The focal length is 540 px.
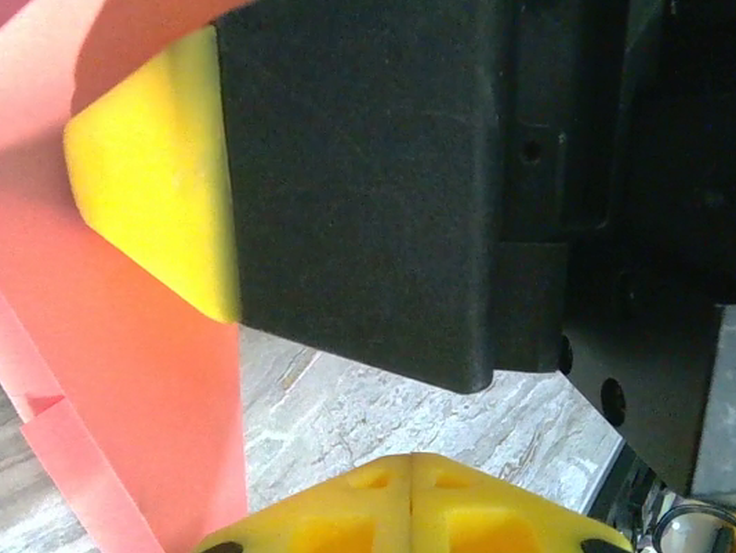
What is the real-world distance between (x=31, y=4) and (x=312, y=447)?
107 mm

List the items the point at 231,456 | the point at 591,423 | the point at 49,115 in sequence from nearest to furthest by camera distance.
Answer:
1. the point at 49,115
2. the point at 231,456
3. the point at 591,423

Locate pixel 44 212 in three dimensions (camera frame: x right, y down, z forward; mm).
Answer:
(-51, -10, 88)

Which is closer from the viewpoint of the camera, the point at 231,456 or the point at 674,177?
the point at 674,177

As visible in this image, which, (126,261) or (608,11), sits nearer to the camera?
(608,11)

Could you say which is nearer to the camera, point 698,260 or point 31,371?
point 698,260

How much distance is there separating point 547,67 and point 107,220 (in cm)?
6.4

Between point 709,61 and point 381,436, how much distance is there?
0.410 ft

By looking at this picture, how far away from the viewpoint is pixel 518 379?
0.21 m

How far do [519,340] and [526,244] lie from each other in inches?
0.56

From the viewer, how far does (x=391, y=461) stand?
8.5 cm

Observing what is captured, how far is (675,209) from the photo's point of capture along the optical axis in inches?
2.39

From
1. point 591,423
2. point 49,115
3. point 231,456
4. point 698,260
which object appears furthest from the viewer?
point 591,423

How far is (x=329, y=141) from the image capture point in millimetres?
63

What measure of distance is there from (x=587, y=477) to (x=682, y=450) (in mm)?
264

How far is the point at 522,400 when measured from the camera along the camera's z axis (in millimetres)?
220

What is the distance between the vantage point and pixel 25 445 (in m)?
0.09

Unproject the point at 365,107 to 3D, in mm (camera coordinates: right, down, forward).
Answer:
(0, -19, 62)

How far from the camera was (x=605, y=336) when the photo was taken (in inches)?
2.87

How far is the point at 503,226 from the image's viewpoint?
71 millimetres

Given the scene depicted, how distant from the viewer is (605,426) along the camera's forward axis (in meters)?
0.30

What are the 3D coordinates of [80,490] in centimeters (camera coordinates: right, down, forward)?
(-5.1, 3.8, 9.8)
